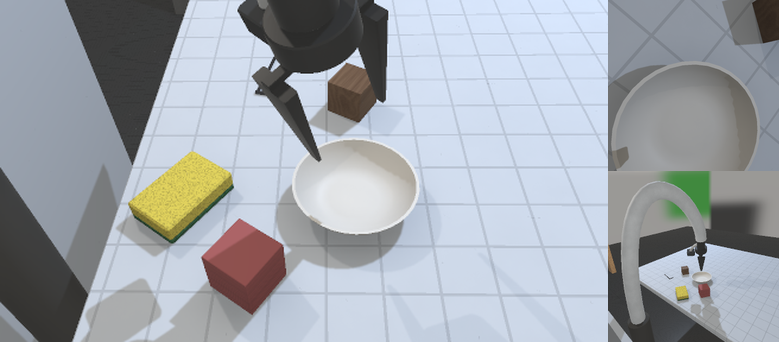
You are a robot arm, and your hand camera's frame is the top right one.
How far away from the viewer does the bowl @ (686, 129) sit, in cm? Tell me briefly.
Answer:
It's roughly 19.8 centimeters from the lens.
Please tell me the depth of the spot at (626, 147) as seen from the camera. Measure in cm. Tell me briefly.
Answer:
Close to 17.3 centimeters.
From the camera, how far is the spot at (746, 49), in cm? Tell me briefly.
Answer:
21.1 centimeters.
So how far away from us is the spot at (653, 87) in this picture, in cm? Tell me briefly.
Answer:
I'd say 17.6 centimeters.
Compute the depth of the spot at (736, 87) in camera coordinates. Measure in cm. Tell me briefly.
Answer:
Roughly 18.6 centimeters.
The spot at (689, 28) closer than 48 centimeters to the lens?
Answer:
yes
